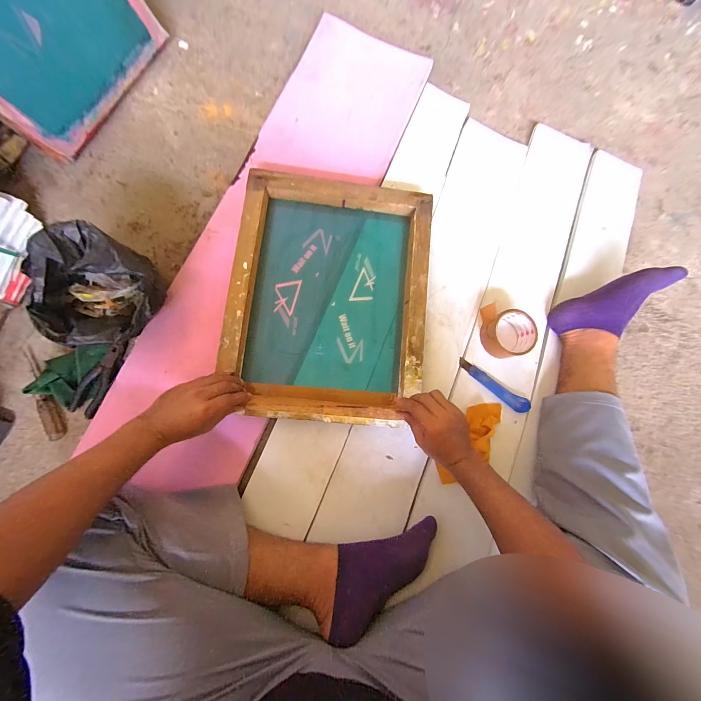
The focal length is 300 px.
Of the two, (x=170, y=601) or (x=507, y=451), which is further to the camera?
(x=507, y=451)

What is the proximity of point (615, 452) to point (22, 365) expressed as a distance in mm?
999

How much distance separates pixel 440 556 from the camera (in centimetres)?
51.2

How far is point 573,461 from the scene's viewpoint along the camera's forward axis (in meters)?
0.496

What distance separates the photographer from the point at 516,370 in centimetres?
60.6

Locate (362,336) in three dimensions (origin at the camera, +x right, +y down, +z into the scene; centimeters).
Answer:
(2.3, -2.8, 59.3)

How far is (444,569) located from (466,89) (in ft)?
3.268

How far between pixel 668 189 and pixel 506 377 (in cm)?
61.9

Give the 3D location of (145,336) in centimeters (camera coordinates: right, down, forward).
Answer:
(-37.5, -2.6, 55.1)

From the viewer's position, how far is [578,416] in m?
0.509

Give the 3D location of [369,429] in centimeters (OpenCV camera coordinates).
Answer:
(3.7, 15.0, 56.7)

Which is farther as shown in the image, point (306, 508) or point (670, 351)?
point (670, 351)

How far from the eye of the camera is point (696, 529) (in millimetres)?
595

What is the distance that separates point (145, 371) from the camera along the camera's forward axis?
54.3 cm

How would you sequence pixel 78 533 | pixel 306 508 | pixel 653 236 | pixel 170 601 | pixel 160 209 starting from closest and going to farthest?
1. pixel 78 533
2. pixel 170 601
3. pixel 306 508
4. pixel 160 209
5. pixel 653 236

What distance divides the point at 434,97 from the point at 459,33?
192 millimetres

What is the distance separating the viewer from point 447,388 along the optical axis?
59.1 centimetres

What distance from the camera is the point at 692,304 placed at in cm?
67.5

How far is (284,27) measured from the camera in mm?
680

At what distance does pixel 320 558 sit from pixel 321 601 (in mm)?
54

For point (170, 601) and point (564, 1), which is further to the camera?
point (564, 1)

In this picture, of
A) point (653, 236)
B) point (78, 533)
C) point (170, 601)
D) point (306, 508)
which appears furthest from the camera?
point (653, 236)

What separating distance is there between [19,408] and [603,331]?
1052 mm
